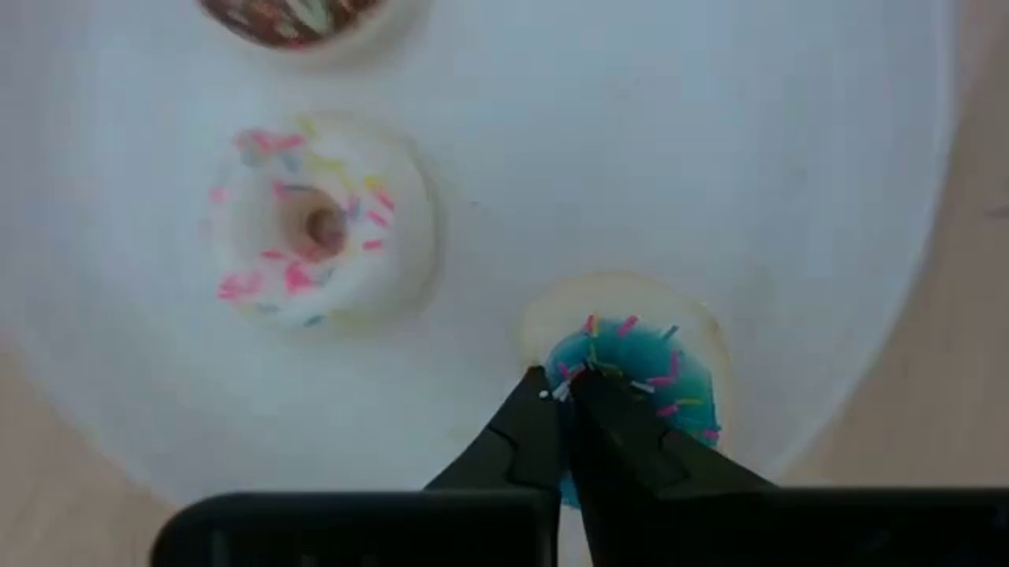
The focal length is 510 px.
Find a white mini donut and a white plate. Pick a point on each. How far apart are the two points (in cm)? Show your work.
White mini donut: at (320, 199), depth ≈ 11.3 cm
White plate: at (691, 142), depth ≈ 11.3 cm
Gap in the image plane ≈ 8.3 cm
Depth gap = 11.3 - 11.3 = 0.0 cm
Straight-line distance = sqrt(gap in the image plane^2 + depth gap^2) = sqrt(8.3^2 + 0.0^2) = 8.3 cm
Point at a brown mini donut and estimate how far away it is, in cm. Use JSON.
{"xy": [286, 24], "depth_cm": 9.9}
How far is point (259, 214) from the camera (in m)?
0.114
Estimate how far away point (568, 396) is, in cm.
9.1
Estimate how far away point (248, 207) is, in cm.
11.4
